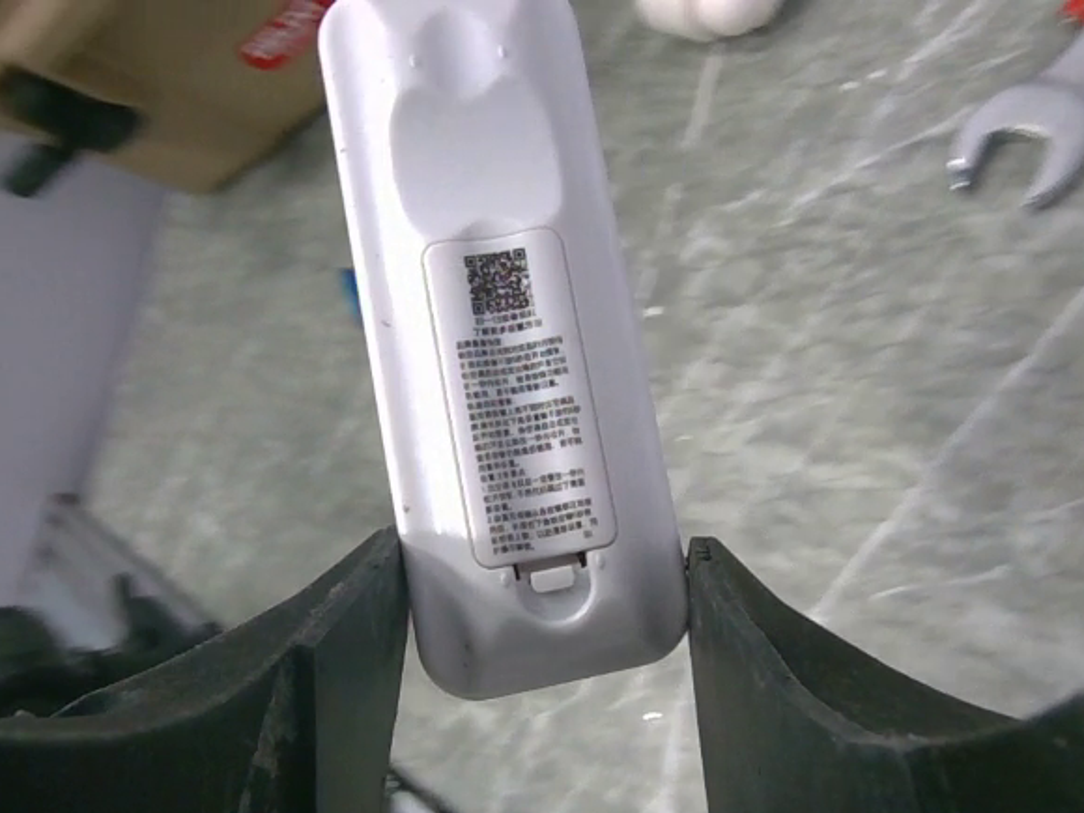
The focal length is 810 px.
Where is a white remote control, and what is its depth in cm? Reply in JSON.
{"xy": [529, 486], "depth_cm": 13.4}
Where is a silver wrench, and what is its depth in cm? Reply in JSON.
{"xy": [1047, 107], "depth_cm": 27.4}
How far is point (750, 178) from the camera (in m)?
0.348
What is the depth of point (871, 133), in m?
0.319
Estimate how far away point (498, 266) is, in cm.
13.8
